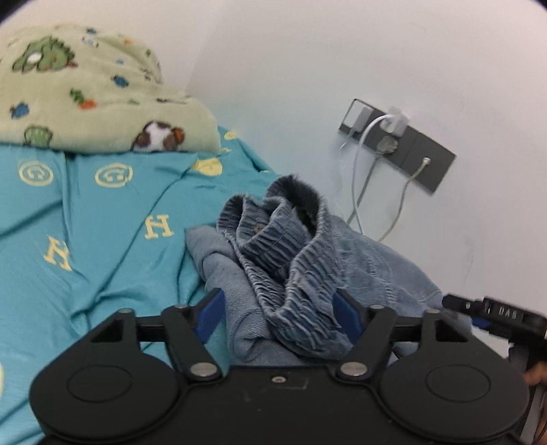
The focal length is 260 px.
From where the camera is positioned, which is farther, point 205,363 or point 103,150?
point 103,150

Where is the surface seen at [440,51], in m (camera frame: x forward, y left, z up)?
(0.310, -0.303, 0.346)

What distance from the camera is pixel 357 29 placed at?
418 mm

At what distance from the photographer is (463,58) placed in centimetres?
28.3

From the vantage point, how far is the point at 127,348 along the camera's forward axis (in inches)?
2.41

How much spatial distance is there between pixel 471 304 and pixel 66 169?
588 millimetres

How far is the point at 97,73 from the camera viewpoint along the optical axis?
39.8cm

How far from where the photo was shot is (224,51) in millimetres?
781

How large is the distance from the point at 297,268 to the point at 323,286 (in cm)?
2.3

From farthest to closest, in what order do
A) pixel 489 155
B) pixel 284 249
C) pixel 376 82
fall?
pixel 376 82 > pixel 489 155 > pixel 284 249

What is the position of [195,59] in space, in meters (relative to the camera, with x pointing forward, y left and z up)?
(0.949, 0.400, 0.831)

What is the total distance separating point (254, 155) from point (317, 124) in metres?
0.18

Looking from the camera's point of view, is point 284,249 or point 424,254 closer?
point 284,249

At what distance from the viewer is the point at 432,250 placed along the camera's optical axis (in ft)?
1.30

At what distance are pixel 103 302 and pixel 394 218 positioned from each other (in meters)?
0.47

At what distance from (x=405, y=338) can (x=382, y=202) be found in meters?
0.41

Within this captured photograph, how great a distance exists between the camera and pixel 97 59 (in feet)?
1.34

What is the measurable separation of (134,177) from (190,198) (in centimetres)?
10.4

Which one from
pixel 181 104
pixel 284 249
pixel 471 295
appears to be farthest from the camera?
pixel 181 104

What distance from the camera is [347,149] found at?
1.637 ft

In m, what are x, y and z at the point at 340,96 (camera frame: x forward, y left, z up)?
(0.488, -0.134, 0.305)

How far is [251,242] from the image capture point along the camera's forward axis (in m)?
0.19

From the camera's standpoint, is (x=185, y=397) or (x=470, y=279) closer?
(x=185, y=397)
